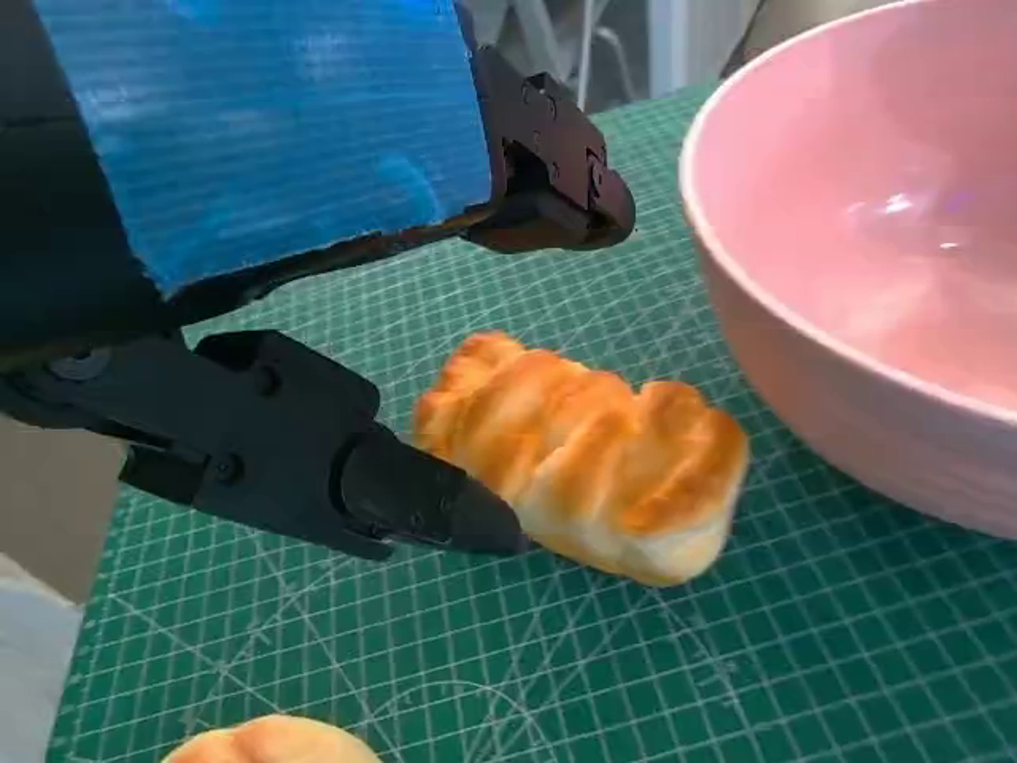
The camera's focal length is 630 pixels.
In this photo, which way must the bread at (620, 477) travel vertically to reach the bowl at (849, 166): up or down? Up
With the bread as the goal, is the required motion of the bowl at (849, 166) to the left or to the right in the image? Left
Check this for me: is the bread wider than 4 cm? Yes
